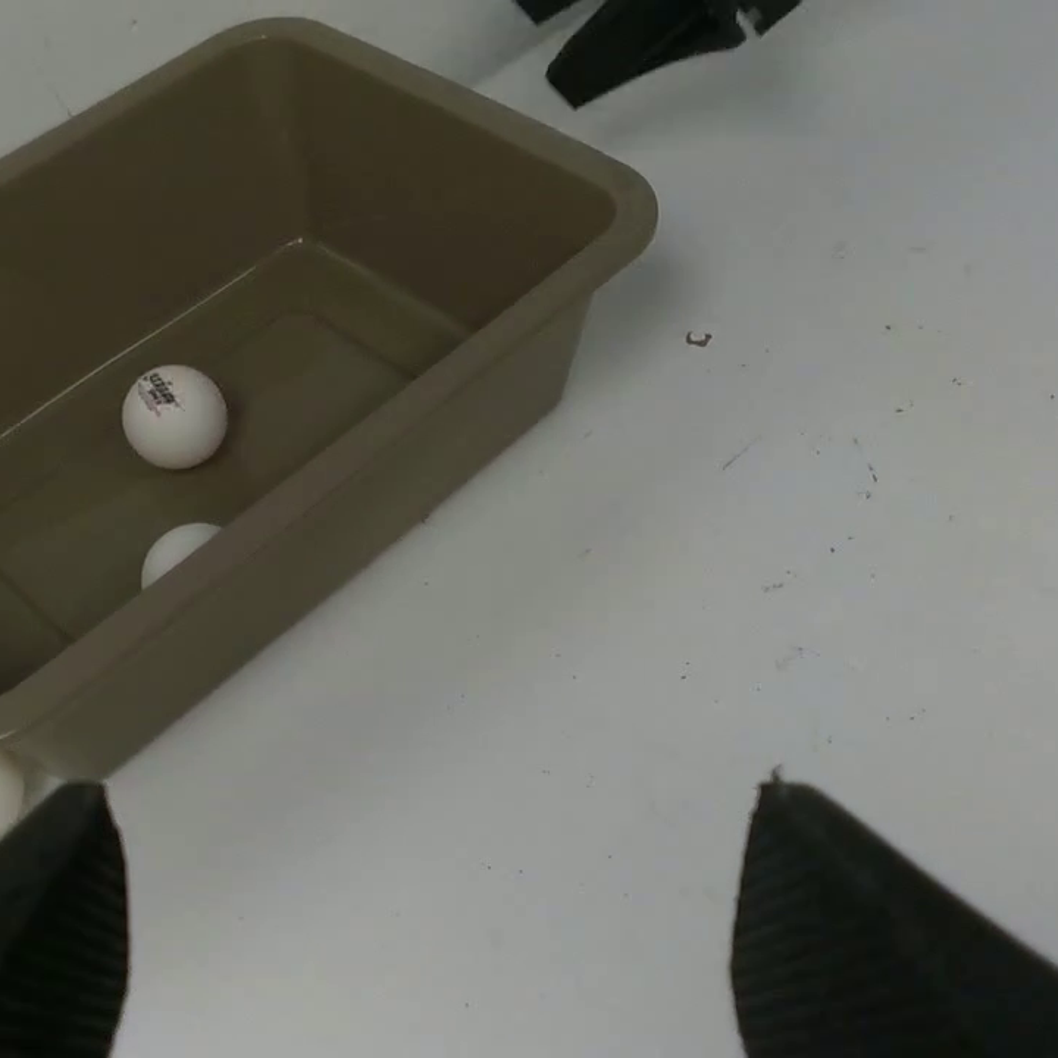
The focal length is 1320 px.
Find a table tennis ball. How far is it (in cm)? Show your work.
Pixel: (171, 406)
Endpoints: (122, 418), (227, 418)
Apparent size = 227 - 122 = 105 px
True size ≈ 4.0 cm
Depth = focal length * true size / apparent size = 1320 * 4.0 / 105 = 50.3 cm
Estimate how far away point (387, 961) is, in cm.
39.1
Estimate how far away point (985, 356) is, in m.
0.547
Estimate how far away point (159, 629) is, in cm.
37.1
